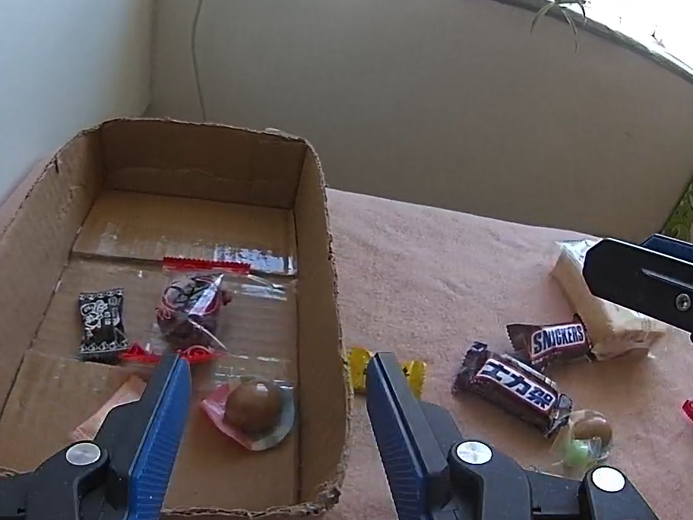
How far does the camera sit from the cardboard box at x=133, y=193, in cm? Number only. 35.5
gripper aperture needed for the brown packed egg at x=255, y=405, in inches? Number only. 1.1
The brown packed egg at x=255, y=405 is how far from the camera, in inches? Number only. 8.5
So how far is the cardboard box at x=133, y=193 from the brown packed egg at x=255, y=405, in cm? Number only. 20.9
